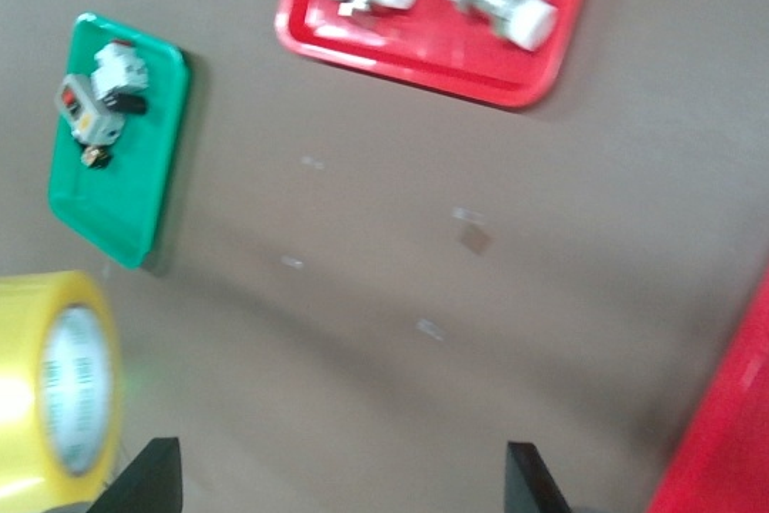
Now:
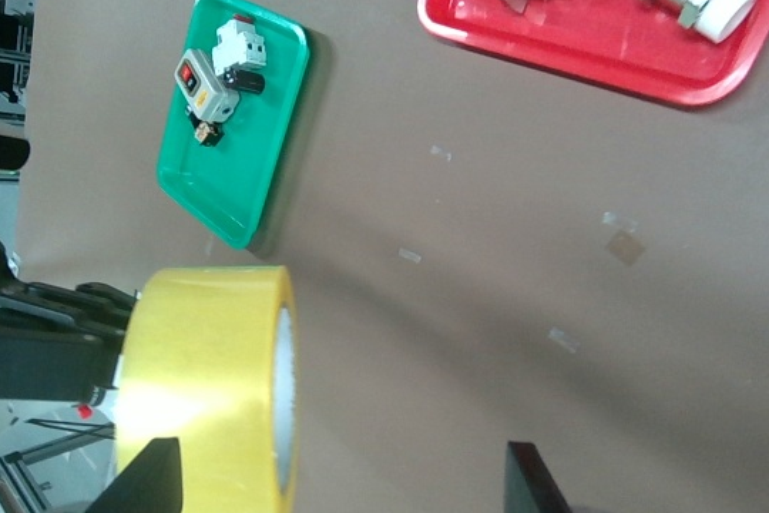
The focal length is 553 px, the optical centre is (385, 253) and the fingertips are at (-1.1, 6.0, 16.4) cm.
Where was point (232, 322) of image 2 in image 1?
out of view
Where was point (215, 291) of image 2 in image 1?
out of view
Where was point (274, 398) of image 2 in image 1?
[44, 385]
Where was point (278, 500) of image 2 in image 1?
[59, 477]
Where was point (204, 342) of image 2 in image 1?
out of view
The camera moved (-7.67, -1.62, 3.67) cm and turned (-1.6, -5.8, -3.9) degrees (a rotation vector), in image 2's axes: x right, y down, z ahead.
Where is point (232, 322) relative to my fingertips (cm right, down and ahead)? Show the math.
Same point in image 1: out of view, so can't triangulate
Estimated depth ~ 22.3 cm
Right of the camera = (x - centre x) * depth / focal length = (232 - 385) * 22.3 / 553 = -6.2 cm
Down from the camera = (y - centre y) * depth / focal length = (322 - 253) * 22.3 / 553 = 2.8 cm
Offset = (right, down, depth) - fingertips = (-6.2, 2.8, 22.3) - (-1.1, 6.0, 16.4) = (-5.1, -3.2, 5.9) cm
Between the fingers? no
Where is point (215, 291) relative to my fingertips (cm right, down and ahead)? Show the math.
Same point in image 1: out of view, so can't triangulate
Estimated depth ~ 23.7 cm
Right of the camera = (x - centre x) * depth / focal length = (215 - 385) * 23.7 / 553 = -7.3 cm
Down from the camera = (y - centre y) * depth / focal length = (291 - 253) * 23.7 / 553 = 1.6 cm
Offset = (right, down, depth) - fingertips = (-7.3, 1.6, 23.7) - (-1.1, 6.0, 16.4) = (-6.2, -4.4, 7.3) cm
Between the fingers? no
